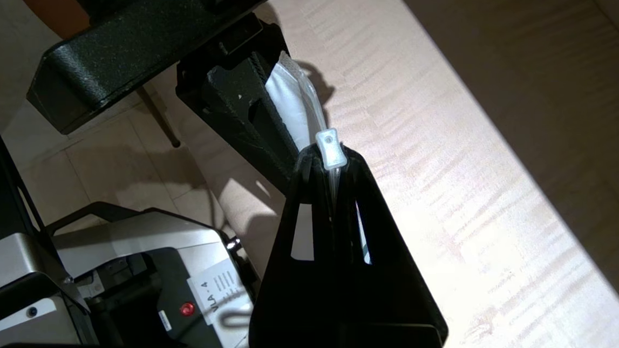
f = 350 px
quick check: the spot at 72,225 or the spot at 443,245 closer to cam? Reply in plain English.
The spot at 443,245.

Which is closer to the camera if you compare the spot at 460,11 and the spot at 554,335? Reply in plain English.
The spot at 554,335 is in front.

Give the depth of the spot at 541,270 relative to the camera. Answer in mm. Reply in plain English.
252 millimeters from the camera.

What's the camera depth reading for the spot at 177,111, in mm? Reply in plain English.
Around 270 millimeters.

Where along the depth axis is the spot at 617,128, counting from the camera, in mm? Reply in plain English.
Depth: 279 millimeters.

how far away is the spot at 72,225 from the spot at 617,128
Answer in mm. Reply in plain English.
Best guess: 933 millimeters.

